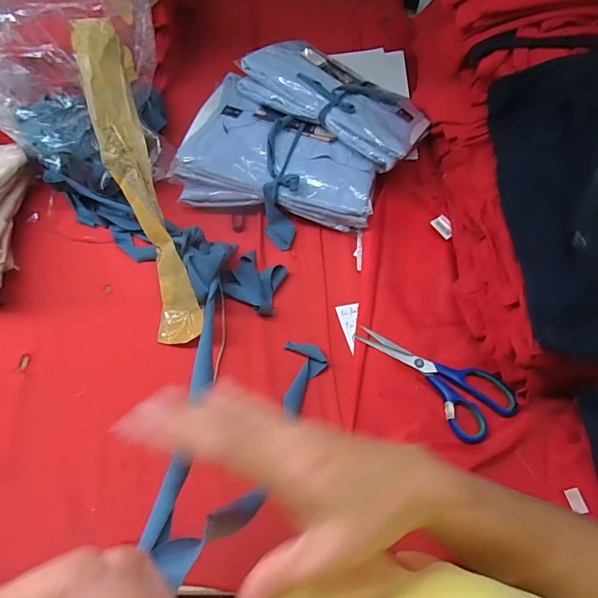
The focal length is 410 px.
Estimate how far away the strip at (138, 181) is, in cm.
47.1
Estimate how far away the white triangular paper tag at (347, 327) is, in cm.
50.0
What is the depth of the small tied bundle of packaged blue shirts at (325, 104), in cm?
60.8
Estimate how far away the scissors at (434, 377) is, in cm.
47.0
